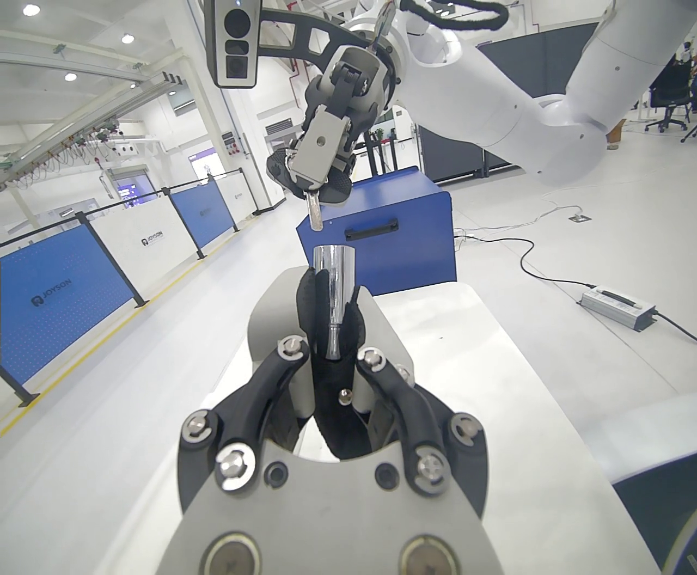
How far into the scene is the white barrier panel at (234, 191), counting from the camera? 5.623 m.
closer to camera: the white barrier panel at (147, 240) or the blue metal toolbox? The blue metal toolbox.
